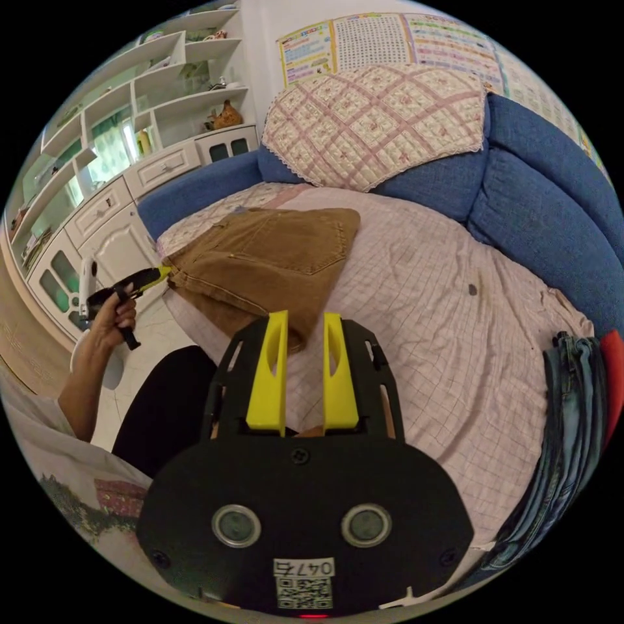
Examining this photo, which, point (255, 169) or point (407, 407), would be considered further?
point (255, 169)

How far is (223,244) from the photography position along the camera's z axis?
596mm

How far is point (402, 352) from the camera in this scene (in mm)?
381

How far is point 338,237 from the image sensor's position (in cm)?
56.5

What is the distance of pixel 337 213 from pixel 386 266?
0.893 ft

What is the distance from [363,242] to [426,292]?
29.6cm

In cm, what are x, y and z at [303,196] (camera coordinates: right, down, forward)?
(-6.8, -73.5, 96.6)

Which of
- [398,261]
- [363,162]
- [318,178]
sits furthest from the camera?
[318,178]

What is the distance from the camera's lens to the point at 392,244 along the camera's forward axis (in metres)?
0.614

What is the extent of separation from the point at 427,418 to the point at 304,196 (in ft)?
3.876

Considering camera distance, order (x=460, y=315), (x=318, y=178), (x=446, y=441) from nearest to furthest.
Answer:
(x=446, y=441) < (x=460, y=315) < (x=318, y=178)

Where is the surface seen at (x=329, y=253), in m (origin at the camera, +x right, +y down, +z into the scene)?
(0.046, -0.191, 0.521)

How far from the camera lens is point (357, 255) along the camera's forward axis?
1.921ft

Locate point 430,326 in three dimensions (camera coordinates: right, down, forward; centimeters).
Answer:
(29.5, 2.0, 41.2)

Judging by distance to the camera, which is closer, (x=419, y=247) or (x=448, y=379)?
(x=448, y=379)

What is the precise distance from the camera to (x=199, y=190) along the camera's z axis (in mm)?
1118

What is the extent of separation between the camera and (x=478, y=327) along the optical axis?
15.38 inches

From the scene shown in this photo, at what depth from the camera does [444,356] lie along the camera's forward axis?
36.1 cm

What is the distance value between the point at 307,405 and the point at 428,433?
0.819 ft

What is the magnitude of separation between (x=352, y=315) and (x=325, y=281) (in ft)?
0.368

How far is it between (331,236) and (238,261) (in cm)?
30.1

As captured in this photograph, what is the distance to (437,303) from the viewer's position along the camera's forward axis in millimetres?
452

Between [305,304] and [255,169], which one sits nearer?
[305,304]
